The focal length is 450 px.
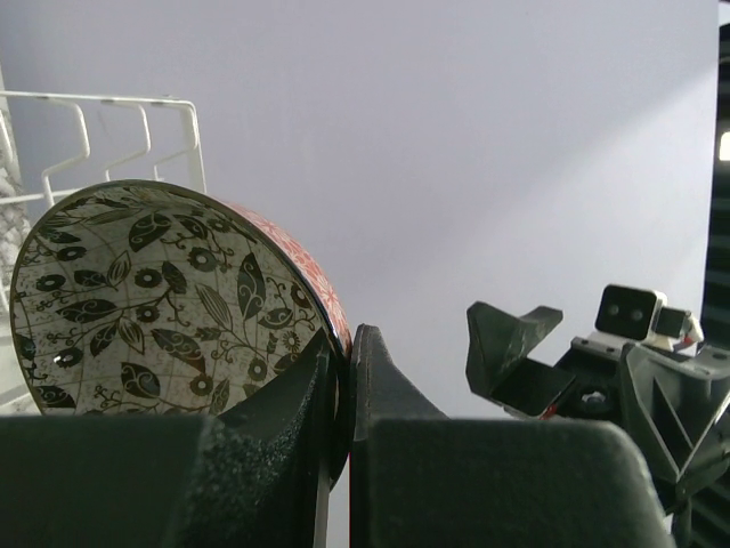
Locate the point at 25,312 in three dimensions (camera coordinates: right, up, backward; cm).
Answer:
(-12.4, -1.2, -15.9)

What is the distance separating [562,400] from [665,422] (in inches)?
3.07

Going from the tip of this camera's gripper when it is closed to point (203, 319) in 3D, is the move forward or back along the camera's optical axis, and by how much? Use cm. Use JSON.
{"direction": "forward", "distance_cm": 2.9}

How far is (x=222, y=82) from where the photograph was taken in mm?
540

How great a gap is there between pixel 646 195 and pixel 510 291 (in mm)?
256

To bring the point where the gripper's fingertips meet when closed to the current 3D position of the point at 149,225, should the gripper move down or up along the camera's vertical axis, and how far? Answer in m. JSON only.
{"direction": "up", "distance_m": 0.038}

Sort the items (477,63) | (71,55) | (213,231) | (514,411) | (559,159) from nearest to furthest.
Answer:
1. (213,231)
2. (514,411)
3. (71,55)
4. (477,63)
5. (559,159)

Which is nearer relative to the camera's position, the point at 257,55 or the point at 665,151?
the point at 257,55

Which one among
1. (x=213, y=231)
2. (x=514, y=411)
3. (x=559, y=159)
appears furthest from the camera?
(x=559, y=159)

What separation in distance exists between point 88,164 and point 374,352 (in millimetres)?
550

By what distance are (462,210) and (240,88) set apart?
1.078ft

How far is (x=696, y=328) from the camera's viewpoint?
338 mm

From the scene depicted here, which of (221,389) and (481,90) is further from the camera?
(481,90)

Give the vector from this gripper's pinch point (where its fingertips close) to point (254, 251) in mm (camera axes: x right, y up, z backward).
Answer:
(-35, 29, -15)

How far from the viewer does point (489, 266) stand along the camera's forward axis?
64.3cm

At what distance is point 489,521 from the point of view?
0.098ft

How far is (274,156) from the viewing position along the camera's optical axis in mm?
568

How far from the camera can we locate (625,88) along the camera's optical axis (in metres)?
0.634

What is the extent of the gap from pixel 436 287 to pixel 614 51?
0.415m

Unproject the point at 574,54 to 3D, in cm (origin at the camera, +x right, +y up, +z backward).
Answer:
(28.3, 31.2, -61.2)

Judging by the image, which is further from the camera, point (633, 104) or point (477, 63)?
point (633, 104)

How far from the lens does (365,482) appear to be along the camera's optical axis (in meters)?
0.032

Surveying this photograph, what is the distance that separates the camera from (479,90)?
1.962ft

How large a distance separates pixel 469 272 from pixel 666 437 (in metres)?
0.411

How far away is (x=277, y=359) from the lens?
0.176 m

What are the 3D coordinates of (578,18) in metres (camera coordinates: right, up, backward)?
(0.287, 0.357, -0.605)

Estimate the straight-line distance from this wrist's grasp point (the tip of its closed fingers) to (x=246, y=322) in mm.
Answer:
50
